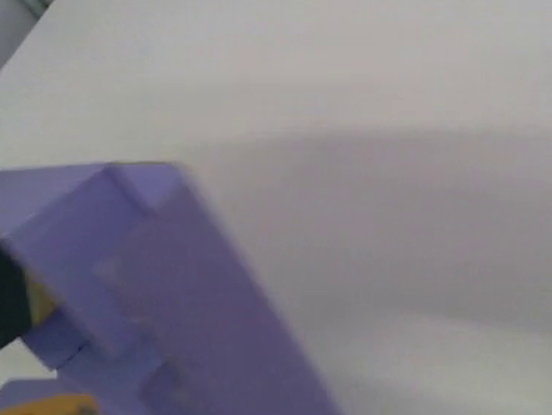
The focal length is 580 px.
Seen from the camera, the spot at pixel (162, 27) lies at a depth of 0.64 m.
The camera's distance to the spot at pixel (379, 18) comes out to 0.47 m.
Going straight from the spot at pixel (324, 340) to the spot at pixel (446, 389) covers 0.08 m.
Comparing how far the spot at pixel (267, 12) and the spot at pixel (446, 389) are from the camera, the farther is the spot at pixel (267, 12).
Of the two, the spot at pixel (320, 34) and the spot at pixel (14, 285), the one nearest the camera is the spot at pixel (14, 285).
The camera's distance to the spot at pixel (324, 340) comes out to 0.33 m.
